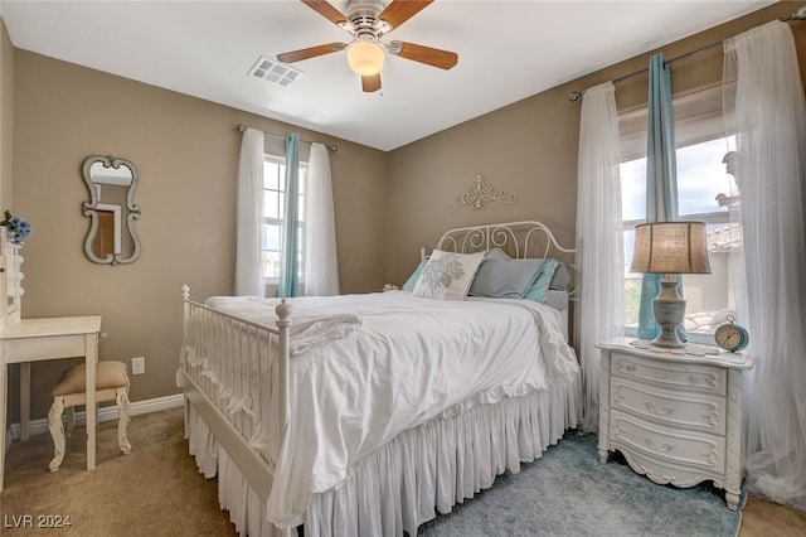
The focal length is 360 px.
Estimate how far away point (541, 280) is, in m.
2.541
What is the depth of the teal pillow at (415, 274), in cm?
337.9
